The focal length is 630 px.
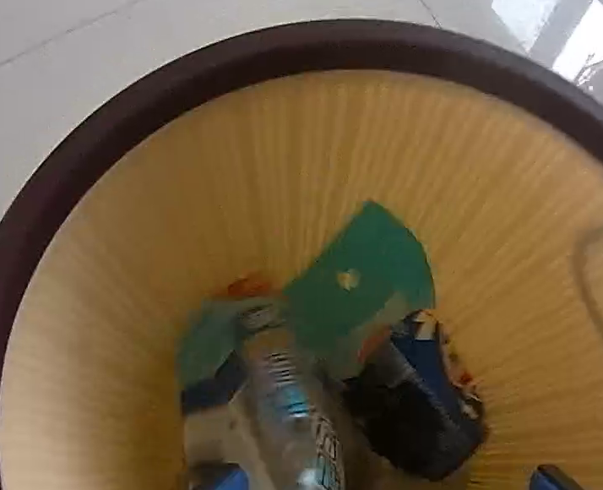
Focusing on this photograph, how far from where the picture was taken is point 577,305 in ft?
0.72

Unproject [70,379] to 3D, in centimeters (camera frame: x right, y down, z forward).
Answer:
(-7.2, 3.9, 18.3)

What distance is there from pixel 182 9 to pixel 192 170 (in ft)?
2.39

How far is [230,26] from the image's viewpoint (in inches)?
32.47

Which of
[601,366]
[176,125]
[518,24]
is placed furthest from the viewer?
[518,24]

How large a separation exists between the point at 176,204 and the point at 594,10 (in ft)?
3.05

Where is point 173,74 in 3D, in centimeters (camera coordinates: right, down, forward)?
(-3.8, -5.0, 17.7)

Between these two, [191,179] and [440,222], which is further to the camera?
[440,222]

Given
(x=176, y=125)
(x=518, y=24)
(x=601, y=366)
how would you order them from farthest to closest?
1. (x=518, y=24)
2. (x=601, y=366)
3. (x=176, y=125)

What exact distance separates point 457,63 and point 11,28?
0.83 m

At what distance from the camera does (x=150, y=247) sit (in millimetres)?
192

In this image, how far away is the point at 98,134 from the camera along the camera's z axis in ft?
0.56

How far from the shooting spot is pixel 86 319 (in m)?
0.19

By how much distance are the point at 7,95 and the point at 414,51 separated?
0.75 m

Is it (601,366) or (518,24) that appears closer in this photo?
(601,366)

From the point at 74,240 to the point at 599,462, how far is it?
0.650ft

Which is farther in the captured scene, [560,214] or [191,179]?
[560,214]

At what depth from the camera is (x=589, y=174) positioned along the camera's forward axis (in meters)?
0.20

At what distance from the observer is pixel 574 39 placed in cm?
85.6

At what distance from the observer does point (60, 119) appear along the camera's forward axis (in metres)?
0.77

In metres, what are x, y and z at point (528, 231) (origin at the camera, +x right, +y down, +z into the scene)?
(0.084, -0.006, 0.224)

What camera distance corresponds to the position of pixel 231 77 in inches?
7.07

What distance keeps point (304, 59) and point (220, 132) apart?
3.2 centimetres
